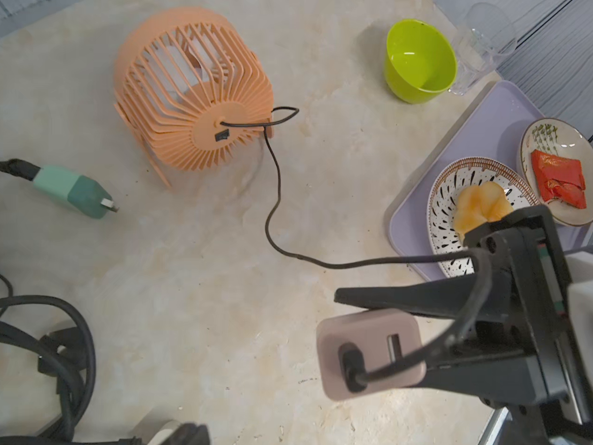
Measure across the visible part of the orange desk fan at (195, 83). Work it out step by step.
Actual size ~ 12.6 cm
Endpoints: (128, 126), (249, 50)
Apparent size = sqrt((249 - 128)**2 + (126 - 50)**2) = 143 px
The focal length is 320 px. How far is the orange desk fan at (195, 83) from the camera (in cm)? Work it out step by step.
Depth = focal length * actual size / apparent size = 320 * 12.6 / 143 = 28.2 cm
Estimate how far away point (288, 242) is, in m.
0.381
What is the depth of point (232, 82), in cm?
29.1
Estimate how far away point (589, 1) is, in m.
0.483
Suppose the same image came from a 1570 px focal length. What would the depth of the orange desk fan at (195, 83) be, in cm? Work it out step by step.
Depth = focal length * actual size / apparent size = 1570 * 12.6 / 143 = 138.3 cm
